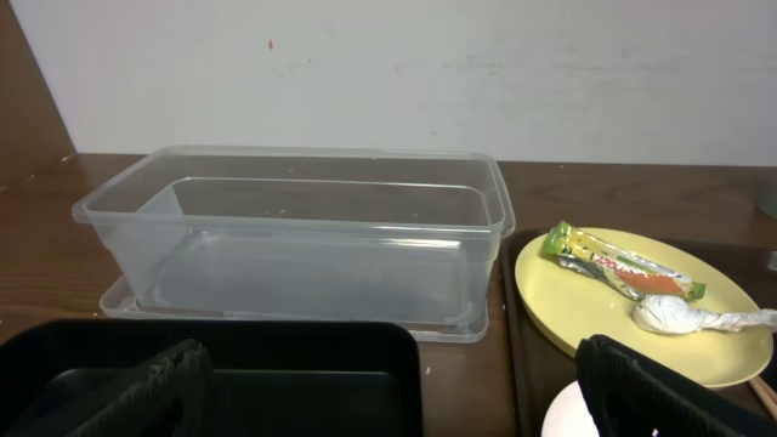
If an object sitting exactly at the photo's centre swapped places with the green-and-orange snack wrapper, which way would that object move, right or left?
[a] right [b] left
Answer: a
If the green-and-orange snack wrapper were pushed to the left in the image, would it end up nearer the photo's centre?
[a] no [b] yes
Answer: b
